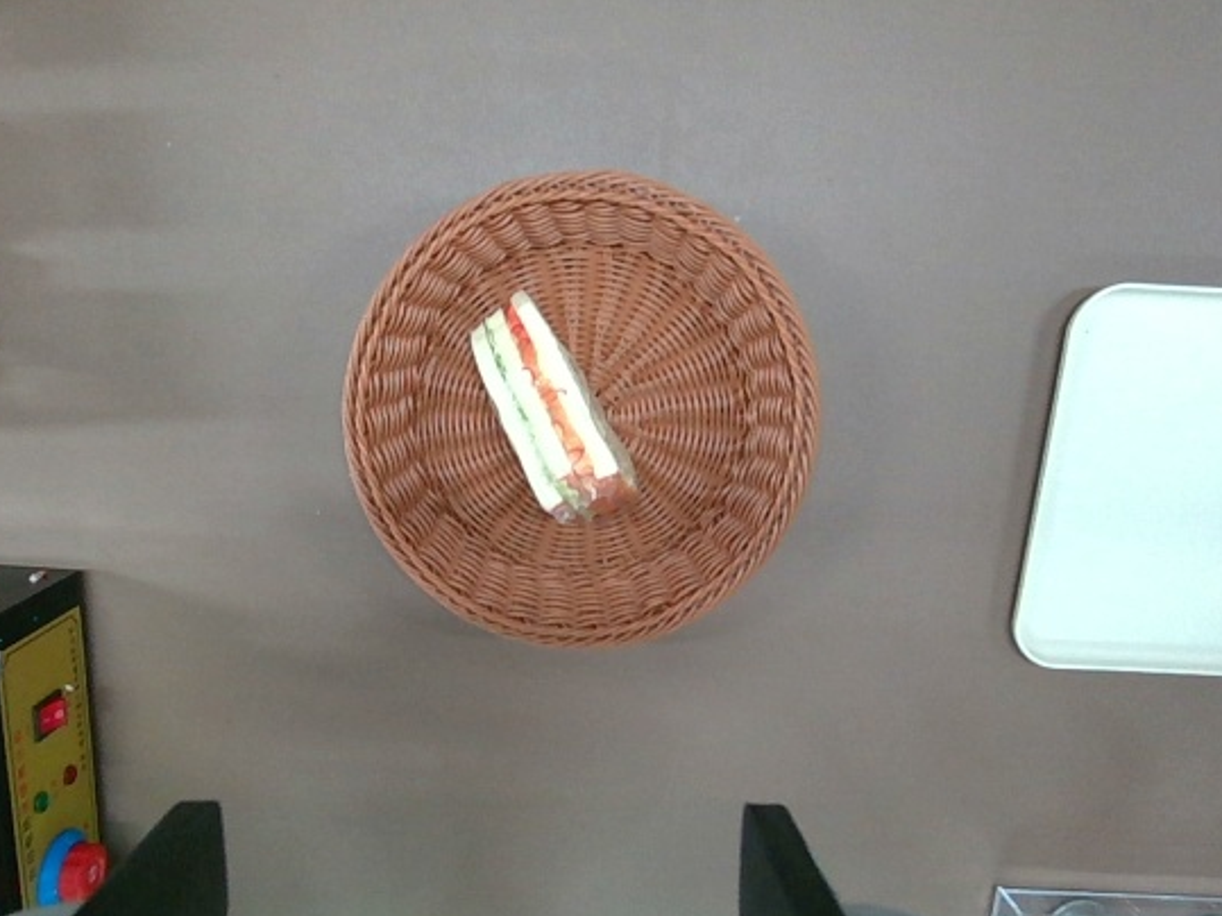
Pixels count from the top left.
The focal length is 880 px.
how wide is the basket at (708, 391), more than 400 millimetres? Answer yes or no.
no
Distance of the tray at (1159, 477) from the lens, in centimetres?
59.7 centimetres
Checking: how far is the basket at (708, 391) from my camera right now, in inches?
22.6 inches
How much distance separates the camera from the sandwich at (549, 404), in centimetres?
49.8 centimetres
